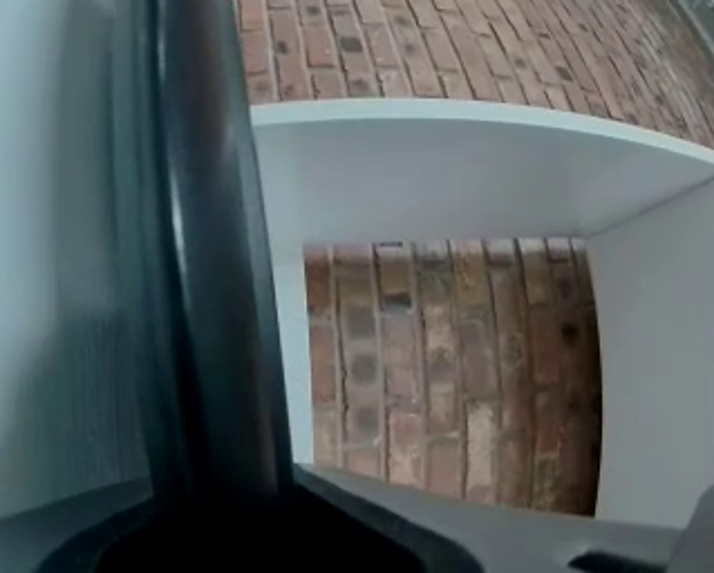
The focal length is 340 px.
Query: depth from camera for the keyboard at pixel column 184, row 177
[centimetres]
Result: Maybe 6.1 cm.
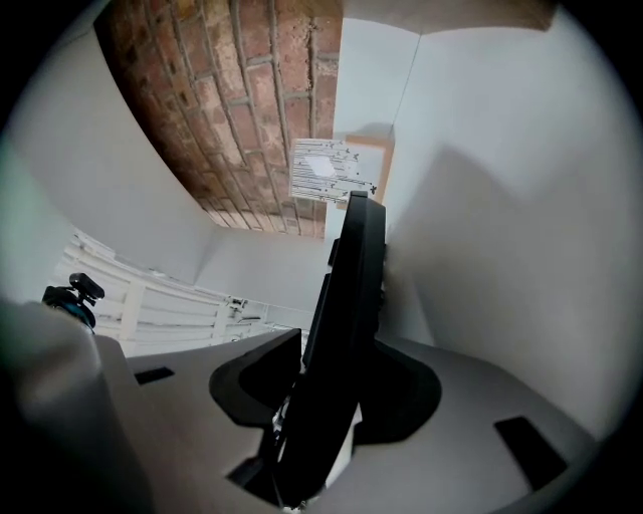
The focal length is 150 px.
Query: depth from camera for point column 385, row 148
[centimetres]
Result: Maybe 15.8 cm.
